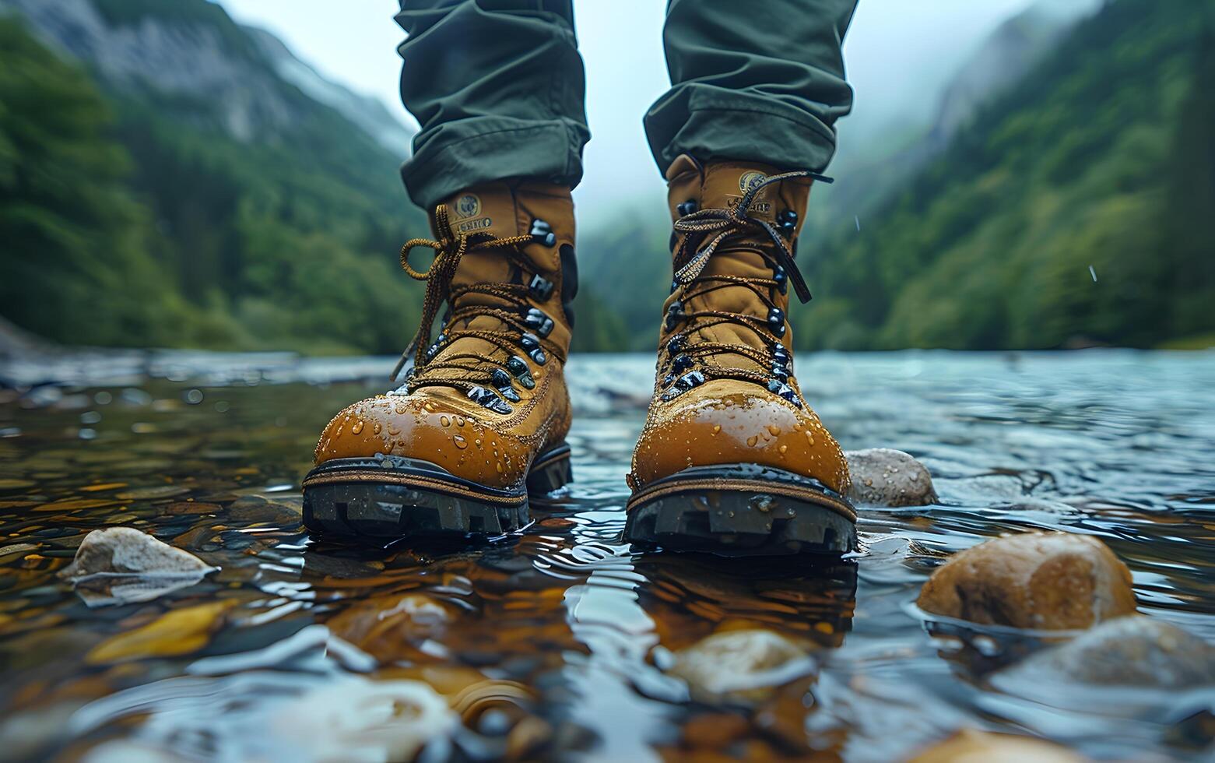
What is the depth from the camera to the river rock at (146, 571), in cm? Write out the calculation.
Opposite edges: (59, 576), (196, 556)
Actual span across the view ≈ 6.2 cm
Apparent span = √((196 − 59)² + (576 − 556)²) = 138 px
Focal length ≈ 810 px
Distance from the camera = focal length × actual span / apparent span = 810 × 6.2 / 138 = 36.4 cm
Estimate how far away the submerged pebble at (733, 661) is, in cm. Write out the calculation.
Opposite edges: (670, 668), (813, 663)
Actual span across the view ≈ 5.0 cm
Apparent span = √((813 − 670)² + (668 − 663)²) = 143 px
Distance from the camera = focal length × actual span / apparent span = 810 × 5.0 / 143 = 28.3 cm
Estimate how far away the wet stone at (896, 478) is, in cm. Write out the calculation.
Opposite edges: (849, 478), (931, 478)
Actual span across the view ≈ 5.7 cm
Apparent span = 931 − 849 = 82 px
Distance from the camera = focal length × actual span / apparent span = 810 × 5.7 / 82 = 56.3 cm
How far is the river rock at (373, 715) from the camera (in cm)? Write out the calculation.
Opposite edges: (265, 719), (457, 719)
Actual span across the view ≈ 5.9 cm
Apparent span = 457 − 265 = 192 px
Distance from the camera = focal length × actual span / apparent span = 810 × 5.9 / 192 = 24.9 cm
